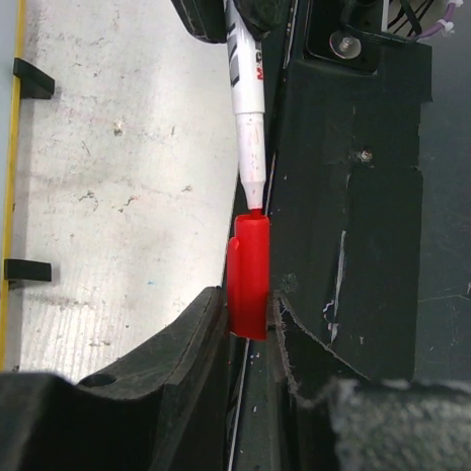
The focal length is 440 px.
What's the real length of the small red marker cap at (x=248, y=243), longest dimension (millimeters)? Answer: My estimate is 39 mm.
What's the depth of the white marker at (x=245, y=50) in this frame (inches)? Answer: I'd say 4.9 in.
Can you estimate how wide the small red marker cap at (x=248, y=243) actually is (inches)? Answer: 0.5 in, roughly.
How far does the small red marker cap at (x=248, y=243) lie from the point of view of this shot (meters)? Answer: Looks like 0.135 m.
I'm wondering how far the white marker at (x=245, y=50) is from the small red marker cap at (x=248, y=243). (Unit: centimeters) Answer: Estimated: 5.6 cm.
